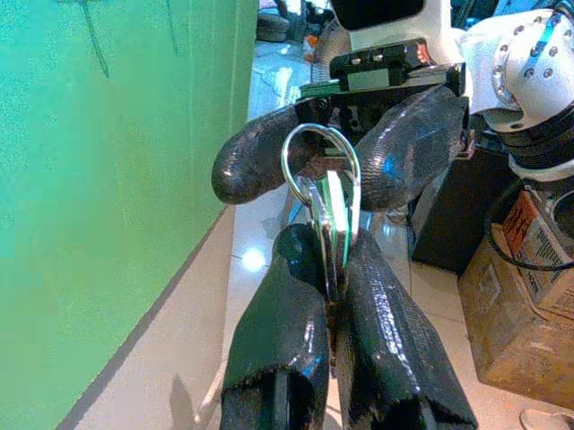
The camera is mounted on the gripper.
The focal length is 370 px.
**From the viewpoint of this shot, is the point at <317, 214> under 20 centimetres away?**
Yes

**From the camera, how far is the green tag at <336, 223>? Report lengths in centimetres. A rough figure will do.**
Depth: 8 centimetres.

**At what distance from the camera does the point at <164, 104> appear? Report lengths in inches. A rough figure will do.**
Depth: 13 inches.

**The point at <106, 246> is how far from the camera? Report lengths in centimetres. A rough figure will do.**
It's 29 centimetres away.

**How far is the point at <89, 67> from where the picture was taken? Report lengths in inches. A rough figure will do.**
It's 9 inches away.

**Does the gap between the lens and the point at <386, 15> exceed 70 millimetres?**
Yes

